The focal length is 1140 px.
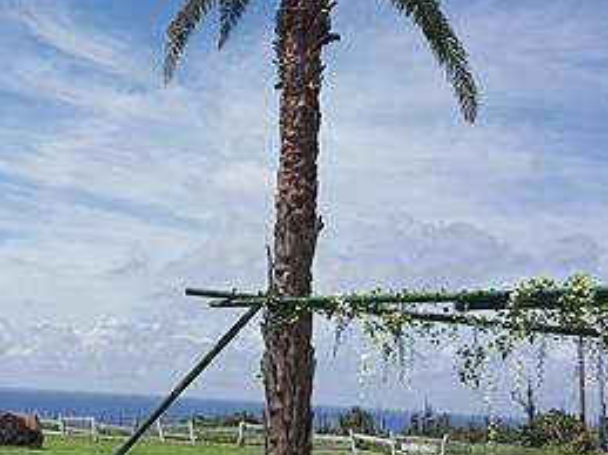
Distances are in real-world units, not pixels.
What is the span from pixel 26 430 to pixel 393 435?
536 inches

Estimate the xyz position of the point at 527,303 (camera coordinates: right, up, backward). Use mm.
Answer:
(1396, -475, -7438)

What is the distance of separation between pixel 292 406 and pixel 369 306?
14.7 ft

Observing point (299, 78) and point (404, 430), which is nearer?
point (299, 78)

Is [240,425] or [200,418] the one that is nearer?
[240,425]

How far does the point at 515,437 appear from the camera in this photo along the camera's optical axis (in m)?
51.0

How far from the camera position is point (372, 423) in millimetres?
53241

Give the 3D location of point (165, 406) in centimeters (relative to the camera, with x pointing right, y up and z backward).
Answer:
(-112, -144, -920)

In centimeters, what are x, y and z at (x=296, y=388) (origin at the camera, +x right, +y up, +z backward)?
(-9, -176, -1270)

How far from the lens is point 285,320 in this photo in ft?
30.8

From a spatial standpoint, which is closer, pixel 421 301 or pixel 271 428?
pixel 421 301

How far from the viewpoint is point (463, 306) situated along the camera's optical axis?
7719 mm

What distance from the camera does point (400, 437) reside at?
42894 millimetres

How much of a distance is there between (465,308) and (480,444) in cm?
4235

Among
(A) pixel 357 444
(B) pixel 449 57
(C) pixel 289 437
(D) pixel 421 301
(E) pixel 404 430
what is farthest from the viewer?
(E) pixel 404 430

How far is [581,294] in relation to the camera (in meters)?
7.21

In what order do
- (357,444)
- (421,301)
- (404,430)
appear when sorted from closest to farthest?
(421,301)
(357,444)
(404,430)

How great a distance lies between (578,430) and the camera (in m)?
49.1

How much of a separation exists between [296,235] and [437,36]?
4.70 m

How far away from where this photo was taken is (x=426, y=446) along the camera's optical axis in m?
39.9

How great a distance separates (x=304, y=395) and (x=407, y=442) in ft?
95.4

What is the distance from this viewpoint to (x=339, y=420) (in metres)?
54.0

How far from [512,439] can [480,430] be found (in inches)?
98.7
